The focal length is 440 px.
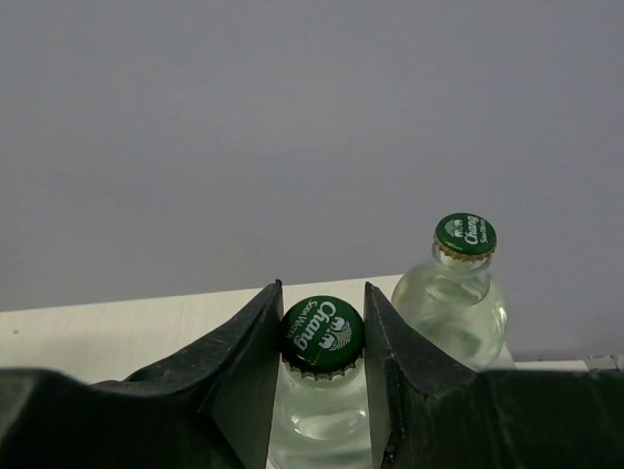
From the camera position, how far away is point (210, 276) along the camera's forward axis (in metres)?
0.578

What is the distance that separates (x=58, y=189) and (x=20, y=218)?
0.243 feet

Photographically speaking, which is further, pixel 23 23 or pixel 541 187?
pixel 541 187

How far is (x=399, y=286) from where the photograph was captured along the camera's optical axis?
236 mm

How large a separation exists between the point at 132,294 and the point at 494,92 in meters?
0.511

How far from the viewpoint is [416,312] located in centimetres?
21.8

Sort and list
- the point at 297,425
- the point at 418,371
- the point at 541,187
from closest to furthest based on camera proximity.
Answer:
the point at 418,371, the point at 297,425, the point at 541,187

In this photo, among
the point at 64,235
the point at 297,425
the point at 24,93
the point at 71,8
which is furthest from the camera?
the point at 64,235

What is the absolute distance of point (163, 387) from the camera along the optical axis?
65 mm

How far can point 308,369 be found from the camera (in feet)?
0.416

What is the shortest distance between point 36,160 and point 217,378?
48.0 centimetres

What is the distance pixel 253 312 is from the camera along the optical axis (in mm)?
114

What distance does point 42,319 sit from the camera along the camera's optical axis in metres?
0.386

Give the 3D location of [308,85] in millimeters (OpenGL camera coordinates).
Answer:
(-3, 135, -399)

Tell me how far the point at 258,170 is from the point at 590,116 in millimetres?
339

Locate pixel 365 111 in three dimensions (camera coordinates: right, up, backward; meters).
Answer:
(0.051, 0.118, -0.416)

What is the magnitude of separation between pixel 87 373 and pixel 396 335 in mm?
327

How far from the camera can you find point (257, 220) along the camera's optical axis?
51.2cm

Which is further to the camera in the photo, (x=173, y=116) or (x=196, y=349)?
(x=173, y=116)

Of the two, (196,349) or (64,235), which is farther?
(64,235)

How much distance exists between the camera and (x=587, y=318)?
0.638 metres

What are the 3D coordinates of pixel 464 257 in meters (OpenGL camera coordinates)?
(0.067, -0.010, -0.186)

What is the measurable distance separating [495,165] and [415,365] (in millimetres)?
429
